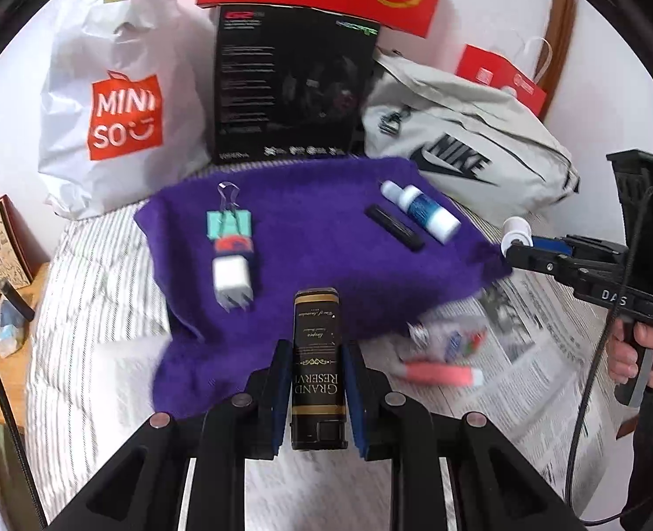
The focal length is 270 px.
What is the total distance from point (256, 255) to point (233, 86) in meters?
0.223

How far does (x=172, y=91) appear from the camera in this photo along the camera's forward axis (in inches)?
7.64

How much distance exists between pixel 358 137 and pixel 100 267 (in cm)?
42.1

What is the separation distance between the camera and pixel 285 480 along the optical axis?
0.132 metres

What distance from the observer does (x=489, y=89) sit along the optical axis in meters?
0.299

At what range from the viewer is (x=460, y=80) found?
0.298 meters

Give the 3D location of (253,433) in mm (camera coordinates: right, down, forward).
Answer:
(-20, 47, 64)

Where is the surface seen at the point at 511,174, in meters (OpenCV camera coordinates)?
(0.277, -0.140, 0.319)

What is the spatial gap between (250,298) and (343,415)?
0.433 ft

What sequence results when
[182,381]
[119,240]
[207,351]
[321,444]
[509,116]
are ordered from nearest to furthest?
1. [321,444]
2. [182,381]
3. [207,351]
4. [119,240]
5. [509,116]

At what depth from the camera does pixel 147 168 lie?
0.795ft

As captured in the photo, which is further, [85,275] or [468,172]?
[468,172]

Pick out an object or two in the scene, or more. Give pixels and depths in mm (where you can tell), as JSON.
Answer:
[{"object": "white charger plug", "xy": [231, 284], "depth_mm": 192}, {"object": "purple towel", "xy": [316, 220], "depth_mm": 294}, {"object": "pink tube", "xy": [441, 374], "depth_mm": 191}, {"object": "blue-labelled white bottle", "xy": [420, 211], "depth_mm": 306}, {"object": "teal binder clip", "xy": [228, 222], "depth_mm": 248}, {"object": "blurred clear bottle", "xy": [446, 337]}]

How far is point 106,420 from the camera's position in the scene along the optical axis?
0.123 metres

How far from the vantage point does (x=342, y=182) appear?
1.126 ft

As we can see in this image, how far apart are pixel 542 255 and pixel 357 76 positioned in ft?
1.053

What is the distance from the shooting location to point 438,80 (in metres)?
0.296
